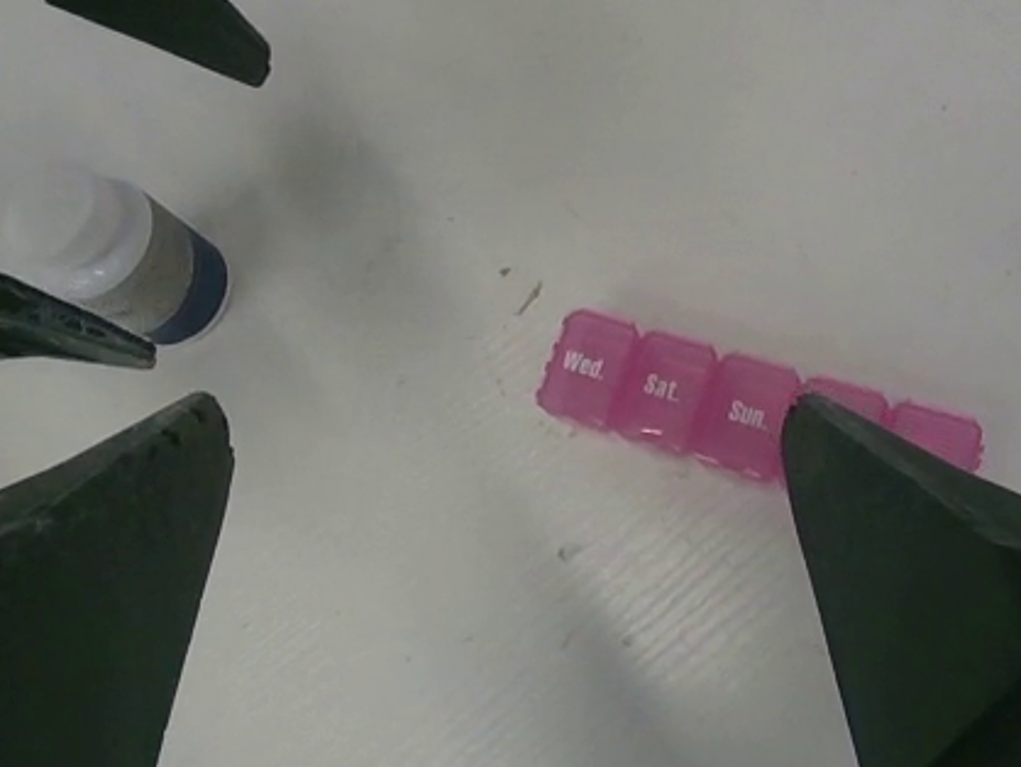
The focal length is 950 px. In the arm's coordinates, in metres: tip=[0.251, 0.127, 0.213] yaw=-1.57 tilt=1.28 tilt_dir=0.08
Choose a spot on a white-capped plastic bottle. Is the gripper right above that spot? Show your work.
White-capped plastic bottle: at (98, 245)
Spot straight below the gripper: (654, 563)
Offset right in the picture ≈ -0.184 m
Offset up in the picture ≈ 0.106 m
Picture right, in the arm's axes = (cos(yaw), sin(yaw)) = (cos(-1.57), sin(-1.57)) = (0.001, -1.000)
Picture up, in the arm's axes = (-sin(yaw), cos(yaw)) = (1.000, 0.001)
Move = offset right · picture right + offset up · picture up = -0.184 · (0.001, -1.000) + 0.106 · (1.000, 0.001) = (0.106, 0.184) m
Target = tip + move = (0.251, 0.127) + (0.106, 0.184) = (0.357, 0.311) m
Length of the move = √(0.106² + 0.184²) = 0.212 m
Lined up (within 0.02 m)? 0.212 ≥ 0.02, so no
